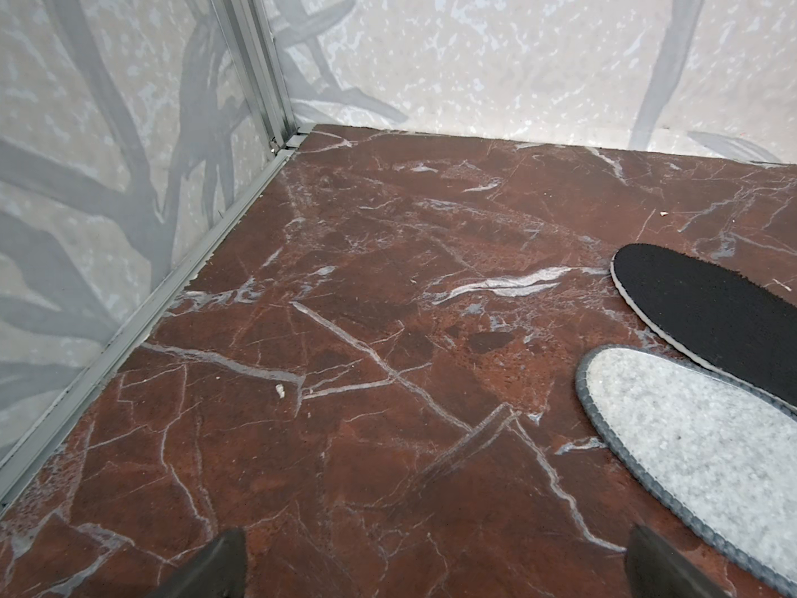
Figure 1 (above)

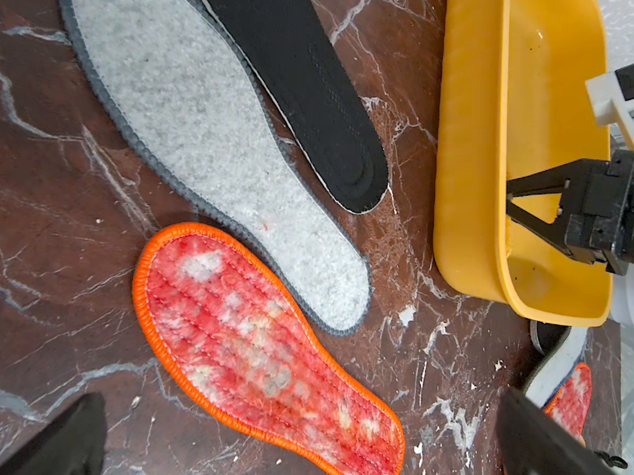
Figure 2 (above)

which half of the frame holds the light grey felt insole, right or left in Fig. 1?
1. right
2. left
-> 1. right
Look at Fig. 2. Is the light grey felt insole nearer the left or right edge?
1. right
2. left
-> 2. left
